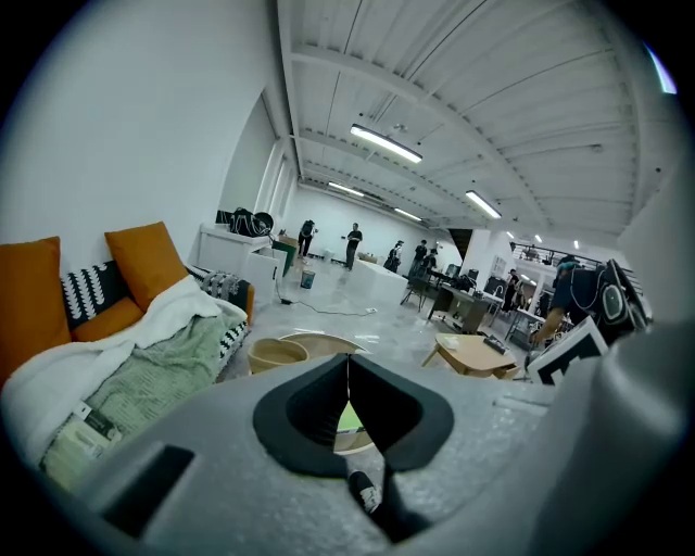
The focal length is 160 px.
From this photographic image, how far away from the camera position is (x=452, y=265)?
182.39 inches

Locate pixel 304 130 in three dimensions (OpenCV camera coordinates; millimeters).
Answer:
(-828, -2793, 2488)

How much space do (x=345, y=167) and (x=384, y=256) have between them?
9.108 ft

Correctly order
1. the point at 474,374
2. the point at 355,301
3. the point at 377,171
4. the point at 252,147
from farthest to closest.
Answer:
the point at 377,171
the point at 355,301
the point at 252,147
the point at 474,374

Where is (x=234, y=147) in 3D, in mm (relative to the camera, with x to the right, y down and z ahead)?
(-1091, -1241, 1142)

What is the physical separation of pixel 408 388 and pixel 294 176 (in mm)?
5402

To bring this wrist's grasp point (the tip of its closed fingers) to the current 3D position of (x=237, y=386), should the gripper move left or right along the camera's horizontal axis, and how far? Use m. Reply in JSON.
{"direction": "left", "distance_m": 0.061}

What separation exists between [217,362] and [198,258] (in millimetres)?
1103

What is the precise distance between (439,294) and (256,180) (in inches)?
151.24

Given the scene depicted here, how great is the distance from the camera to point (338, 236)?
484.8cm

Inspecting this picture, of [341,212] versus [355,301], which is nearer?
[355,301]

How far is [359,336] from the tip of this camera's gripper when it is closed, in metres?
1.822

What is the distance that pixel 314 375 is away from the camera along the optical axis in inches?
3.09

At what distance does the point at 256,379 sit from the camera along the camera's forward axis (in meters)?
0.069

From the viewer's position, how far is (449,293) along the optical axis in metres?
2.855

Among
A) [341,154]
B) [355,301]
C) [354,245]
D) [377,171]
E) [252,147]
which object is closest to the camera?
[252,147]

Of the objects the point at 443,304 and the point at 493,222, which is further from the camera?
the point at 493,222

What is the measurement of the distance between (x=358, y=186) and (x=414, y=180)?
1.785m

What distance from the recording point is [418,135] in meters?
1.935

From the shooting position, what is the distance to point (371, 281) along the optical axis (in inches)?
124.50

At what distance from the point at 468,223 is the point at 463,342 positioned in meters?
4.742

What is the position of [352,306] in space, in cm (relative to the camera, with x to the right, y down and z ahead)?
(7.3, 49.4, 260.9)

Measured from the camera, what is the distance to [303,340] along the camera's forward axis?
787mm

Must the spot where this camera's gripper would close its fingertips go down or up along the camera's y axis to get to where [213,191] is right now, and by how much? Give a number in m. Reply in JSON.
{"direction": "up", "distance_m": 0.806}

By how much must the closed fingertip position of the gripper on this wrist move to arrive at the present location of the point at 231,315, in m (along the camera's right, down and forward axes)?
(-0.647, 0.164, 0.675)

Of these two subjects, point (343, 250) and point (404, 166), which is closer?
point (404, 166)

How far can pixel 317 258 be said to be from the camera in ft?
16.264
